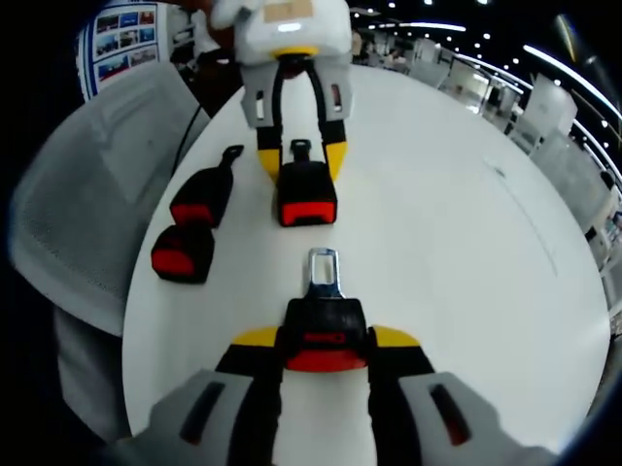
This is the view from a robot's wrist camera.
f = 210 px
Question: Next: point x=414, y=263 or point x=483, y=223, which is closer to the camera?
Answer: point x=414, y=263

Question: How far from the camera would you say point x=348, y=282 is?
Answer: approximately 0.157 m

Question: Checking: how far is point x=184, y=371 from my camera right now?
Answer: approximately 0.102 m

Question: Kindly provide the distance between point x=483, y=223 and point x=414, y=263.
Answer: approximately 0.144 m

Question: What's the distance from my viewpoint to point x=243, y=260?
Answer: approximately 0.162 m

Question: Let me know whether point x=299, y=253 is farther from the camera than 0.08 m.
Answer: yes

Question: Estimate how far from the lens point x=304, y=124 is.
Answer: approximately 0.322 m

